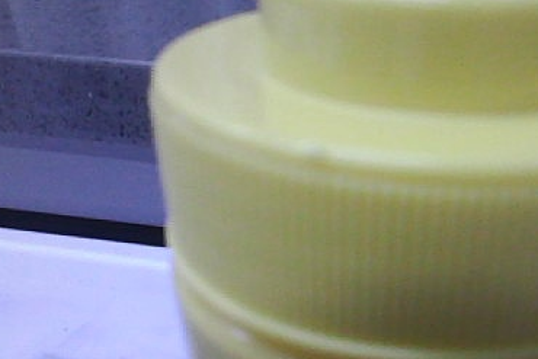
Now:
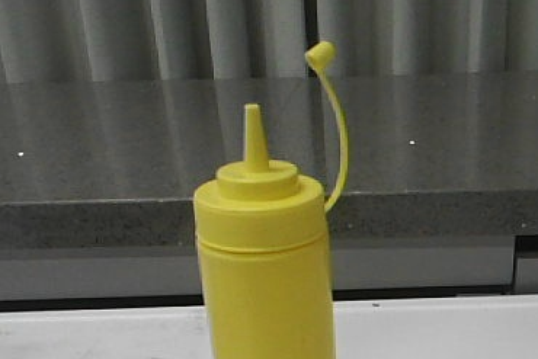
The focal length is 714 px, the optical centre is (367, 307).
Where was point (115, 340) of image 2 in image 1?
[131, 311]
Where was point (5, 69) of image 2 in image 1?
out of view
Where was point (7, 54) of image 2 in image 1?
out of view
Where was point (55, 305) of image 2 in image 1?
[64, 227]
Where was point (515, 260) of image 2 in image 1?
out of view
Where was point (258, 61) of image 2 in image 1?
out of view
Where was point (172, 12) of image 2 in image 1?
out of view
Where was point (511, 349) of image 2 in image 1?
out of view
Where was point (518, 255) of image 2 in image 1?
out of view
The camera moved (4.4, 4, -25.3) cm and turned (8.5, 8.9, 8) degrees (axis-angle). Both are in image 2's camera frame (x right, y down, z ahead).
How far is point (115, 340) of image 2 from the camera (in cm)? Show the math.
In image 1: (131, 311)
Lens distortion: small
With the camera's turn undone = (131, 311) rotated by (-8.5, -8.9, -8) degrees = (6, 466)
Disparity in y = 466 - 340 = 126 px
Pixels from centre = 466 - 307 = 159 px
Depth = (focal length × move down - pixels from centre × move ahead) / disparity = (714 × 4 - 159 × (-25.3)) / 126 = (2856 - (-4022.7)) / 126 = 6878.7 / 126 = 54.6 cm
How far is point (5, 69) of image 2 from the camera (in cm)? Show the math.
In image 1: out of view, so can't triangulate
Estimated depth ≈ 111.0 cm
